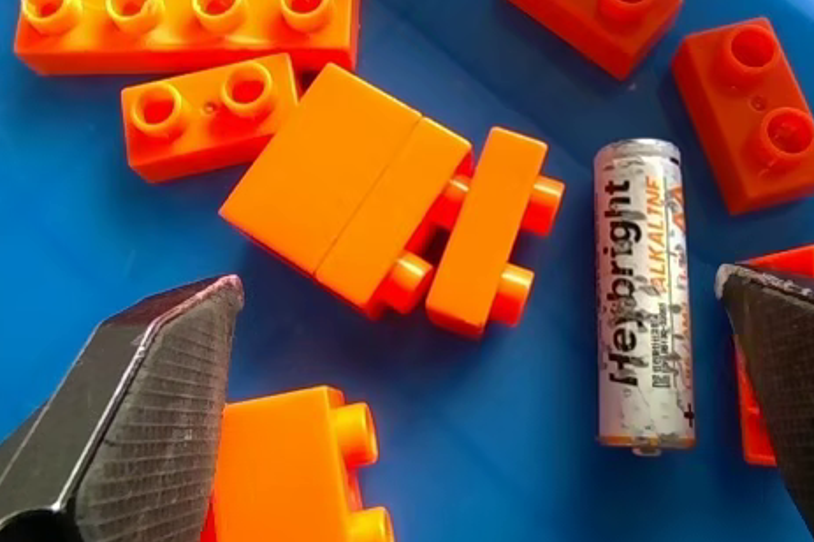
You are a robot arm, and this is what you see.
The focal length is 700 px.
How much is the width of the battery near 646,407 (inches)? 0.5 in.
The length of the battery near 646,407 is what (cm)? 4.9 cm.
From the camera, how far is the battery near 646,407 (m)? 0.100 m.
